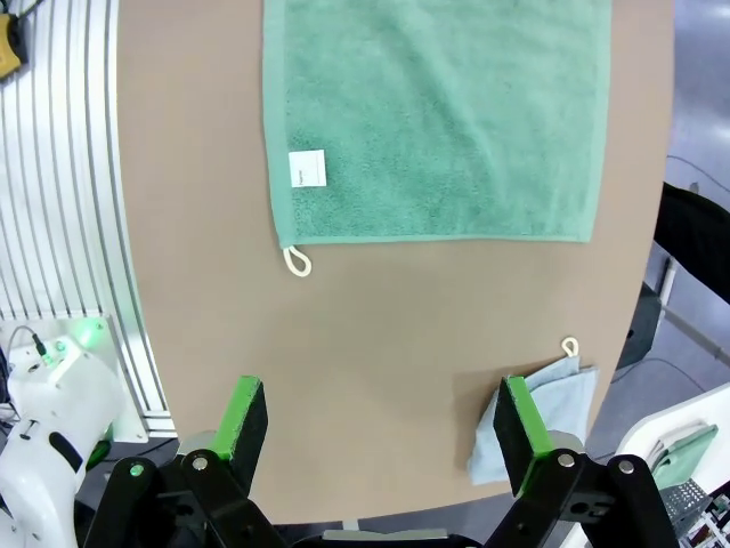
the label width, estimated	0.030 meters.
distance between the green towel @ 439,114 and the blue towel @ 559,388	0.370 meters.
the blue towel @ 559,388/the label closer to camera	The label.
